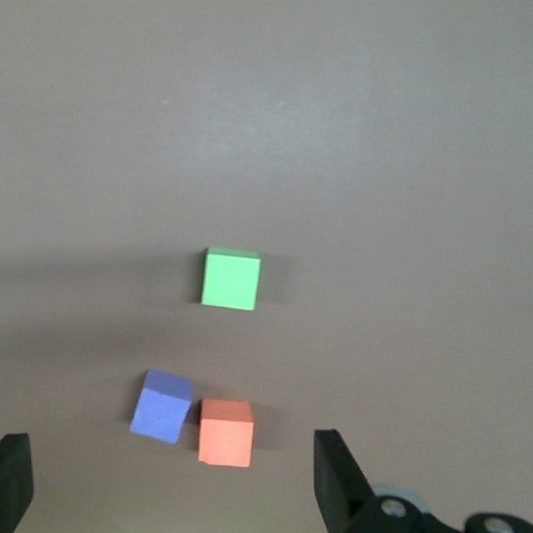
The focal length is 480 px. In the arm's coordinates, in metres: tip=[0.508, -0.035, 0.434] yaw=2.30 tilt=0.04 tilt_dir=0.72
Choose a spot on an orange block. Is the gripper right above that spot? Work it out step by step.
Orange block: pixel (226, 420)
Where the gripper would land: (194, 255)
Gap right in the picture ~ 0.037 m
Gap up in the picture ~ -0.194 m
Picture right, in the arm's axes = (cos(yaw), sin(yaw)) = (cos(2.30), sin(2.30)) = (-0.666, 0.746)
Picture up, in the arm's axes = (-sin(yaw), cos(yaw)) = (-0.746, -0.666)
Move = gap right * picture right + gap up * picture up = 0.037 * (-0.666, 0.746) + (-0.194) * (-0.746, -0.666) = (0.120, 0.157) m
Target = tip + move = (0.508, -0.035) + (0.120, 0.157) = (0.628, 0.122) m
Length of the move = sqrt(0.120**2 + 0.157**2) = 0.198 m
Lined up (within 0.02 m)? 0.198 >= 0.02, so no
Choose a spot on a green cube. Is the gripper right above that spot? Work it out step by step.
Green cube: pixel (232, 269)
Where the gripper would land: (194, 255)
Gap right in the picture ~ 0.044 m
Gap up in the picture ~ -0.008 m
Picture right, in the arm's axes = (cos(yaw), sin(yaw)) = (cos(2.30), sin(2.30)) = (-0.666, 0.746)
Picture up, in the arm's axes = (-sin(yaw), cos(yaw)) = (-0.746, -0.666)
Move = gap right * picture right + gap up * picture up = 0.044 * (-0.666, 0.746) + (-0.008) * (-0.746, -0.666) = (-0.023, 0.038) m
Target = tip + move = (0.508, -0.035) + (-0.023, 0.038) = (0.485, 0.003) m
Length of the move = sqrt((-0.023)**2 + 0.038**2) = 0.044 m
Lined up (within 0.02 m)? 0.044 >= 0.02, so no
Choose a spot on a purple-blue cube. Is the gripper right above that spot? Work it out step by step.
Purple-blue cube: pixel (166, 397)
Where the gripper would land: (194, 255)
Gap right in the picture ~ -0.033 m
Gap up in the picture ~ -0.161 m
Picture right, in the arm's axes = (cos(yaw), sin(yaw)) = (cos(2.30), sin(2.30)) = (-0.666, 0.746)
Picture up, in the arm's axes = (-sin(yaw), cos(yaw)) = (-0.746, -0.666)
Move = gap right * picture right + gap up * picture up = -0.033 * (-0.666, 0.746) + (-0.161) * (-0.746, -0.666) = (0.142, 0.083) m
Target = tip + move = (0.508, -0.035) + (0.142, 0.083) = (0.650, 0.048) m
Length of the move = sqrt(0.142**2 + 0.083**2) = 0.164 m
Lined up (within 0.02 m)? 0.164 >= 0.02, so no
